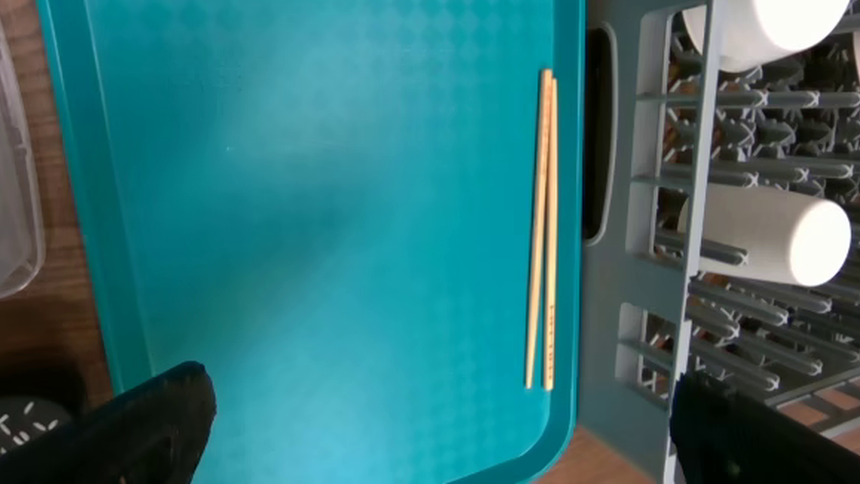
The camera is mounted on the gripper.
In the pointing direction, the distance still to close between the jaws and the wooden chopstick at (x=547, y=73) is 28 centimetres.
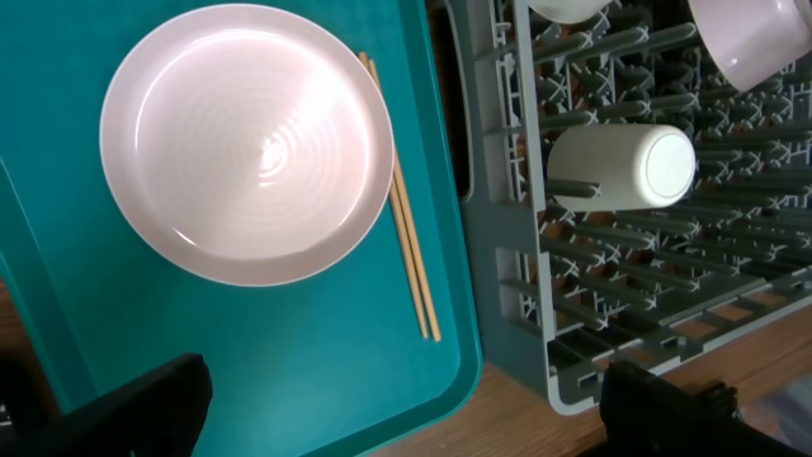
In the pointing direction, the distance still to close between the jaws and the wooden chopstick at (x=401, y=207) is 24 centimetres.
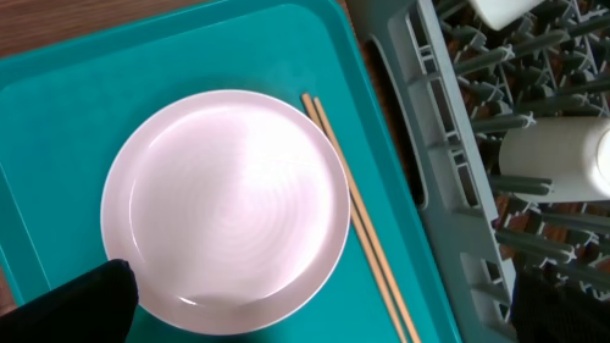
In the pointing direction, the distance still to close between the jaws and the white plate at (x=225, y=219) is 19 centimetres.
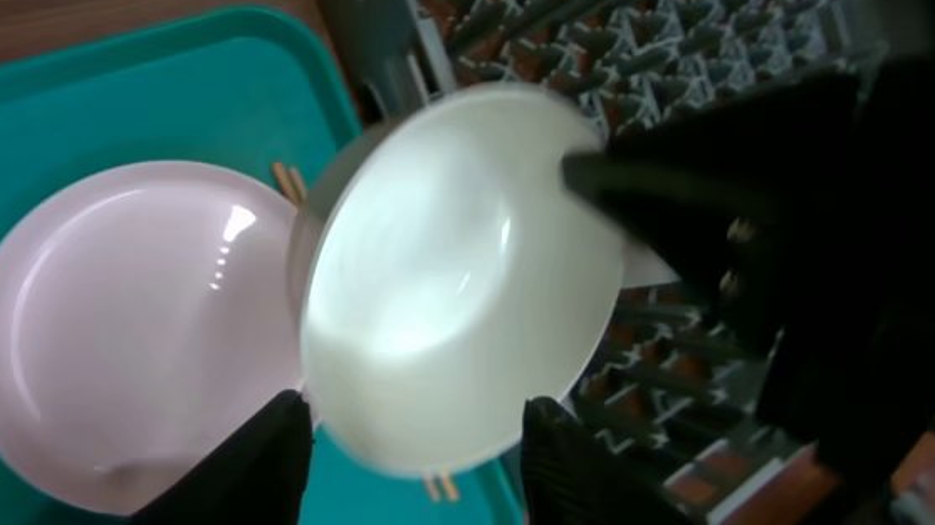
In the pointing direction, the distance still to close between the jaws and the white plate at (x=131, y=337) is 17 centimetres.
